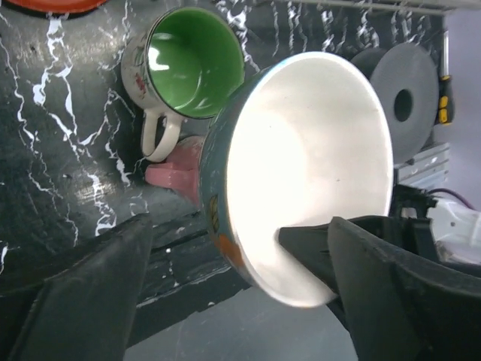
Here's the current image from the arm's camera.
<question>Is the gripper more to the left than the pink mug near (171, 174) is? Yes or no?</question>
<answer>No.</answer>
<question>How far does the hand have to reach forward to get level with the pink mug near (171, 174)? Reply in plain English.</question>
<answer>The approach depth from the fingertips to the pink mug near (171, 174) is about 0.124 meters.</answer>
